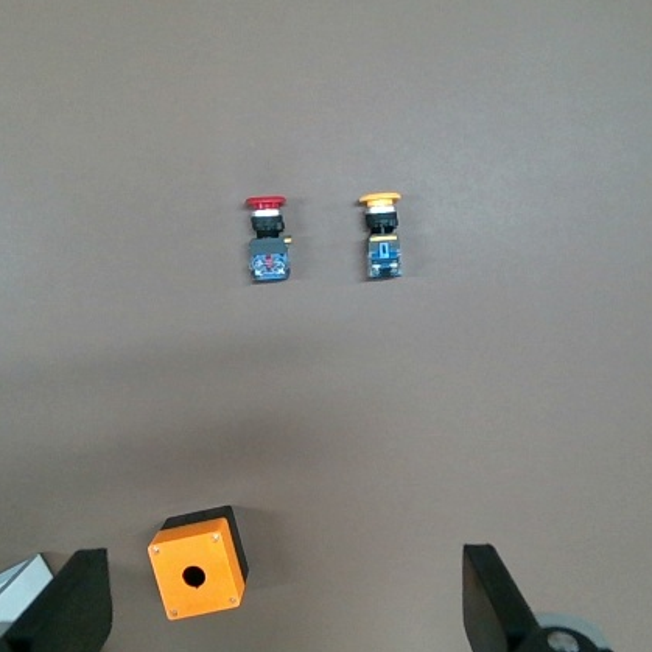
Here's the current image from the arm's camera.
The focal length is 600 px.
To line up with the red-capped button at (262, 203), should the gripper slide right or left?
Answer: left
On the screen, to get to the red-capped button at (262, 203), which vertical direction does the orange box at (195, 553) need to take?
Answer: up
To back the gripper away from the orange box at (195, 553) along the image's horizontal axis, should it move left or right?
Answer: right
